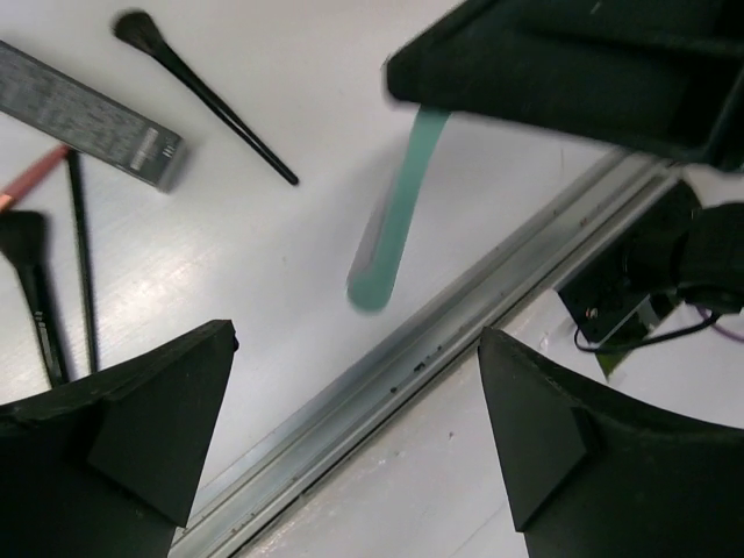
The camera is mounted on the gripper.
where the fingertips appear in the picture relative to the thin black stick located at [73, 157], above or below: Below
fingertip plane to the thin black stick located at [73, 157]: 0.199 m
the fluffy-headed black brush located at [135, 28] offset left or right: Left: 0.172 m
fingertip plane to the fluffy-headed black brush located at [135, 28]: 0.276 m
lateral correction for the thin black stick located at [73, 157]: Left
